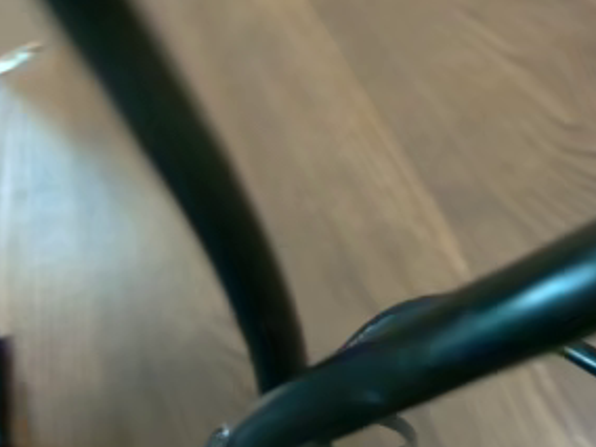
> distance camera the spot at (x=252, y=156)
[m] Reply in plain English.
Relative to the camera, the spot at (x=252, y=156) sits at a depth of 0.595 meters.
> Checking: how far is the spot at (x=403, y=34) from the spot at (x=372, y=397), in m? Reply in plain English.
The real-world distance between the spot at (x=403, y=34) and the spot at (x=372, y=397) is approximately 0.592 meters.
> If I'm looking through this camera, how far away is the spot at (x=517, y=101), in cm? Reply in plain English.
In this image, the depth of the spot at (x=517, y=101) is roughly 53.0 centimeters.
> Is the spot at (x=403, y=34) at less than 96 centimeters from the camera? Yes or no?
yes
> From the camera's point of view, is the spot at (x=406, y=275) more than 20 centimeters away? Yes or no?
yes
